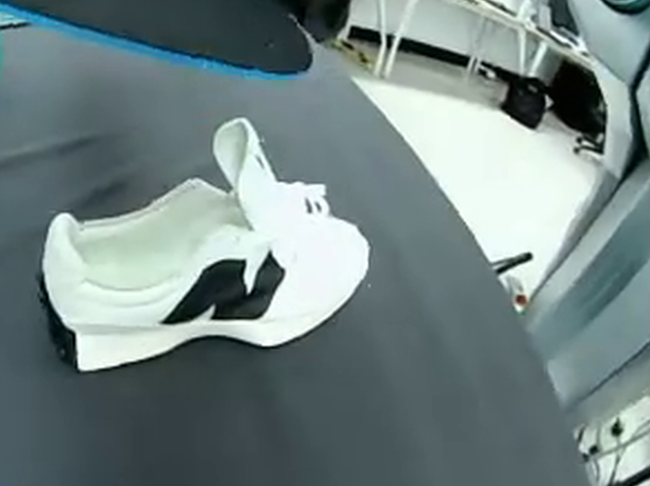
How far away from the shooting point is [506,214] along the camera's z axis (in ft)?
7.631

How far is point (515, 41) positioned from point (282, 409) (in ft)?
15.472

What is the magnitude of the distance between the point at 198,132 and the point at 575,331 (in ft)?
2.246

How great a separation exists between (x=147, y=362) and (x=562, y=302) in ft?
2.328

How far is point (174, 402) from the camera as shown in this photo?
0.323m

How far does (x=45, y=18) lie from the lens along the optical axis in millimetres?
133

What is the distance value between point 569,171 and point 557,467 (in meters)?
3.387

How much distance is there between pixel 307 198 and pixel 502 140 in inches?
119.87

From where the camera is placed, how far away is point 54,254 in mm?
264

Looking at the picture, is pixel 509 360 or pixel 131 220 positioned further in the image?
pixel 509 360

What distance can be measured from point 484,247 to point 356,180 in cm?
156.6

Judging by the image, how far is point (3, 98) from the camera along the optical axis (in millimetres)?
557

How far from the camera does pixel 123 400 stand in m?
0.310

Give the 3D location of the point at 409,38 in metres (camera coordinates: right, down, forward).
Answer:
(0.827, -1.770, 3.797)

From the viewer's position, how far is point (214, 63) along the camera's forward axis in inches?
6.77

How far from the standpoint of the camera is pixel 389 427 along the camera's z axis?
0.373m

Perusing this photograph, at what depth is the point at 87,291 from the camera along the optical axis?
0.279 meters

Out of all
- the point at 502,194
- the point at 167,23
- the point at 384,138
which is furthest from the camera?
the point at 502,194

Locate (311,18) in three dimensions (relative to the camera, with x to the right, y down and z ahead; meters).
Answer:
(0.004, -1.194, 2.315)

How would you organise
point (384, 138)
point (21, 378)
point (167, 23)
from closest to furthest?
point (167, 23), point (21, 378), point (384, 138)

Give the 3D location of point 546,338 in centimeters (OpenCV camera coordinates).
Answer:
(42.1, 14.9, 79.1)

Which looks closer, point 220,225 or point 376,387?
point 220,225

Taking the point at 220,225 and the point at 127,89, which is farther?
the point at 127,89
